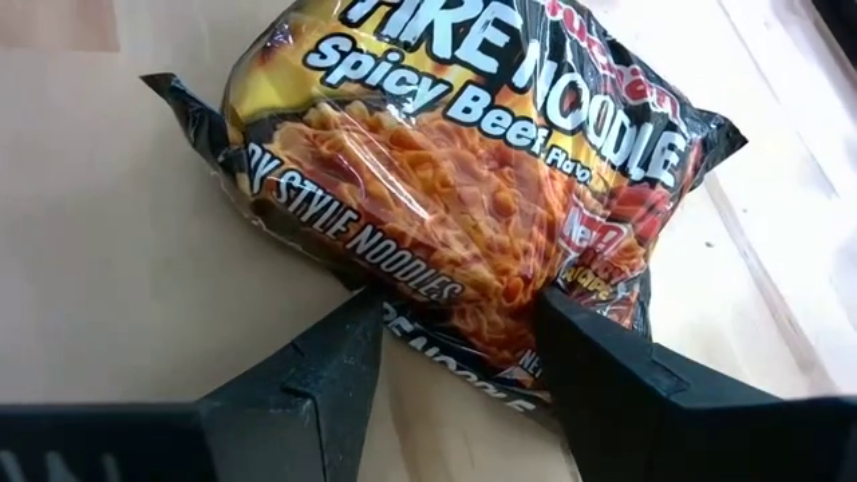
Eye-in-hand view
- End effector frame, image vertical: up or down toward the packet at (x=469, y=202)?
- Shift up, then it points at the packet at (x=469, y=202).
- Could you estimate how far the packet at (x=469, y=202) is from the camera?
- I'd say 0.089 metres.
